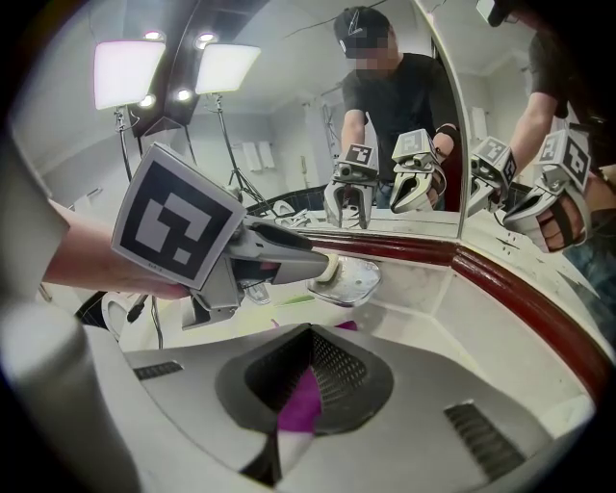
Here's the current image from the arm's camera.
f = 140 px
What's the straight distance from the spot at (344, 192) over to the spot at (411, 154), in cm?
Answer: 17.6 centimetres
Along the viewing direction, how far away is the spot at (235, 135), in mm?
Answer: 1360 millimetres
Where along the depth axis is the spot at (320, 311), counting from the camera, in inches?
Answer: 10.3 inches
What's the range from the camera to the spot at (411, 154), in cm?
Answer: 24.3 centimetres
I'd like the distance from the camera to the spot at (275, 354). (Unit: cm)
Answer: 6.4 centimetres
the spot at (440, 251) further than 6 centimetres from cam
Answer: Yes
